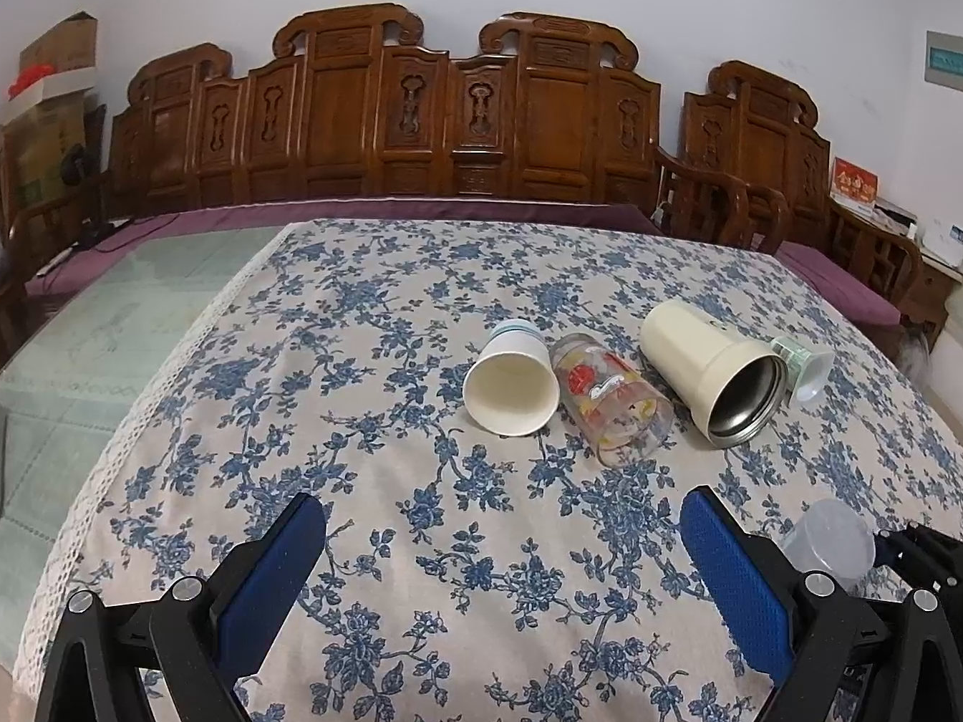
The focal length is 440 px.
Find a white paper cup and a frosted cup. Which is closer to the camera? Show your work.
White paper cup: pixel (511, 395), depth ≈ 32.4 cm
Frosted cup: pixel (833, 540), depth ≈ 17.0 cm
Comparison: 17.0 < 32.4
Answer: frosted cup
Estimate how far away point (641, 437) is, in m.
0.34
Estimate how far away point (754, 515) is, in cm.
28.0
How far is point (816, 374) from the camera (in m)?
0.39
